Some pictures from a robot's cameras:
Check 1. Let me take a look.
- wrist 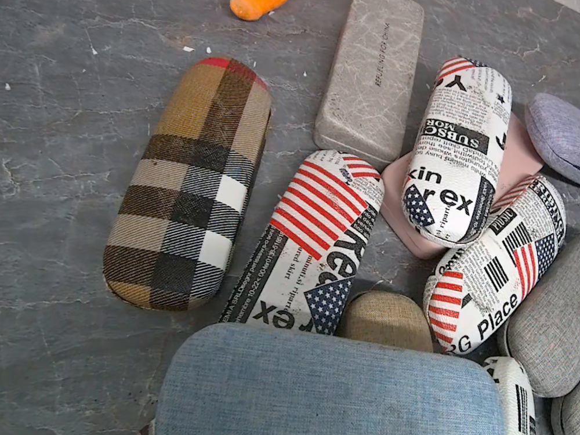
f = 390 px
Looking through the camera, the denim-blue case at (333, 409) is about 0.157 m away.
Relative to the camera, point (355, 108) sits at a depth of 0.288 m.
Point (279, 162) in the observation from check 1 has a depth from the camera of 0.294 m.
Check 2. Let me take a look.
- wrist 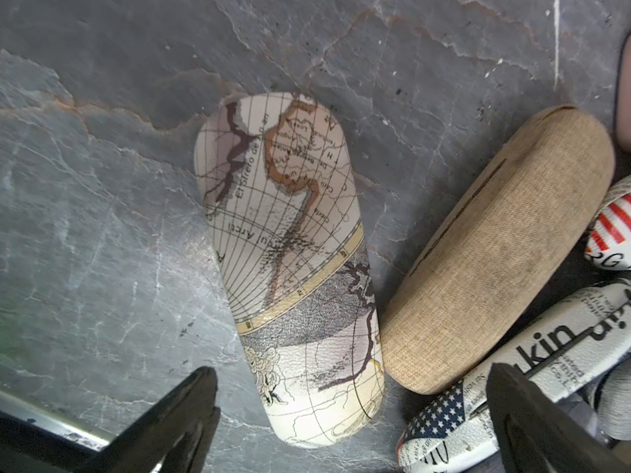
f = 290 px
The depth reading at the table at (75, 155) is 0.139 m.
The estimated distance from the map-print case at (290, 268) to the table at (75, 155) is 0.105 m.
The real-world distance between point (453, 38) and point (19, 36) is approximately 0.188 m.
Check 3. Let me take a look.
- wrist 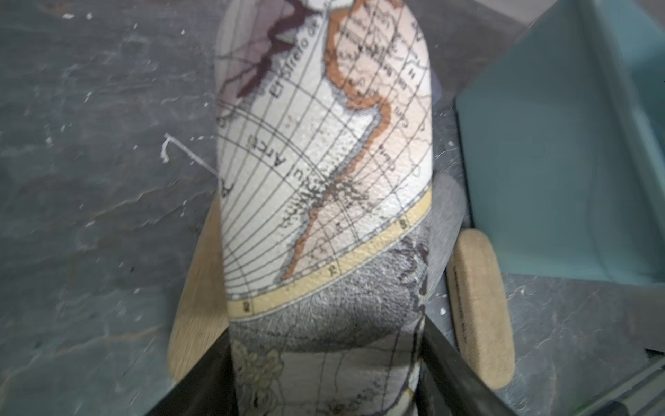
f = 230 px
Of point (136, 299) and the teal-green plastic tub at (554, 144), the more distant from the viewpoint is the teal-green plastic tub at (554, 144).
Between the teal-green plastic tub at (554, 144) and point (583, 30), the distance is 0.100 m.
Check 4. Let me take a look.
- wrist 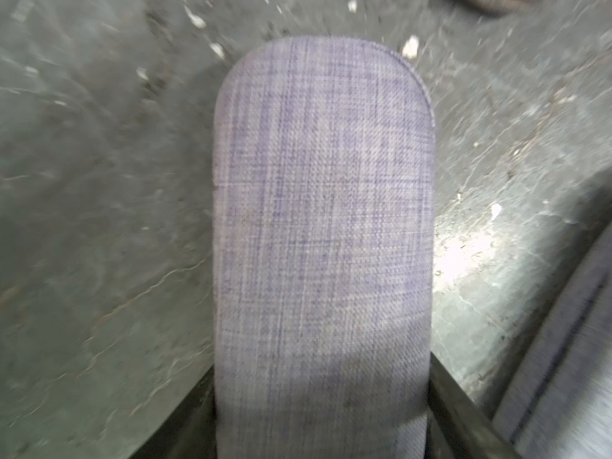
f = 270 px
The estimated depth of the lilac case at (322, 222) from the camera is 0.068 m.
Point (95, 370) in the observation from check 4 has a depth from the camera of 0.122 m.
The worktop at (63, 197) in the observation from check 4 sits 0.115 m from the camera.
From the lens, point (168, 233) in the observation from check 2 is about 0.151 m away.
